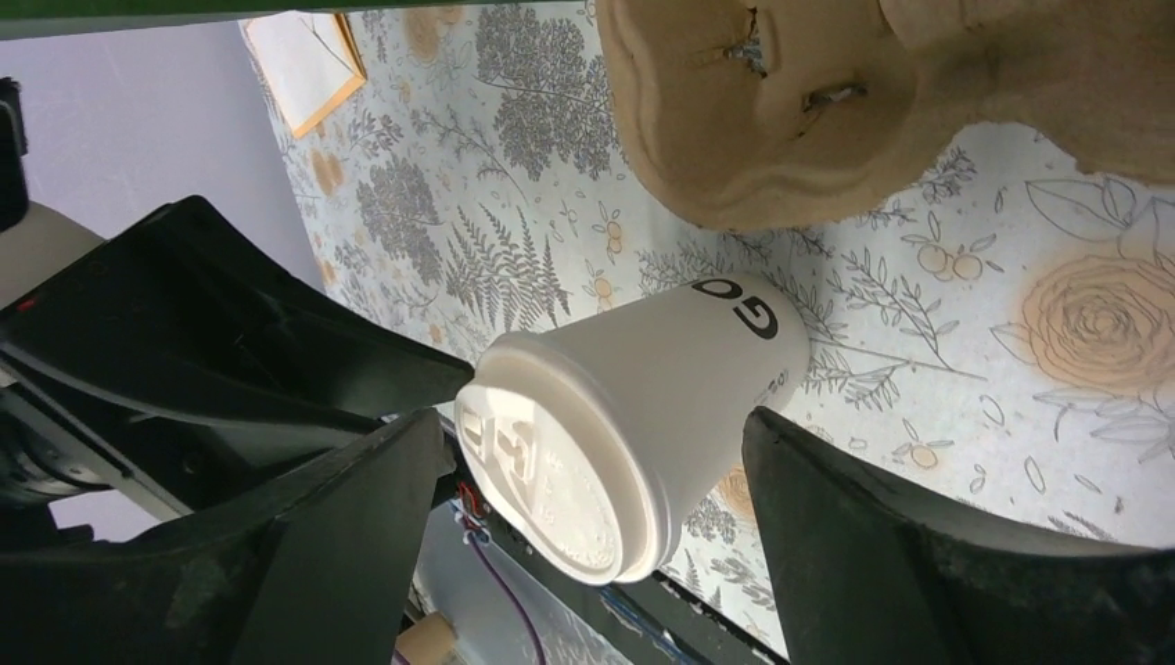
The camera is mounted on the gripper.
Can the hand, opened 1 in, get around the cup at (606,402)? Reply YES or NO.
NO
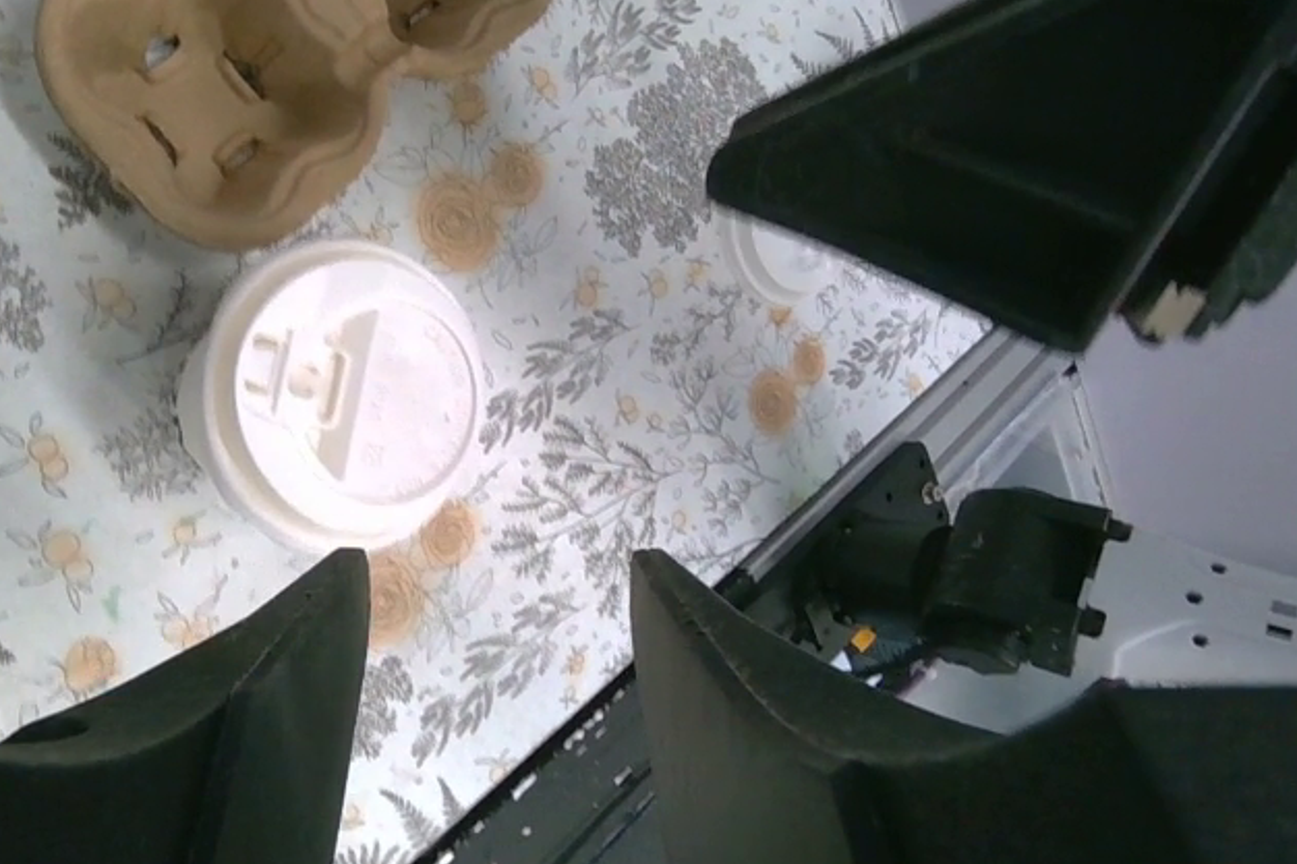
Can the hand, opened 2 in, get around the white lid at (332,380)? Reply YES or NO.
NO
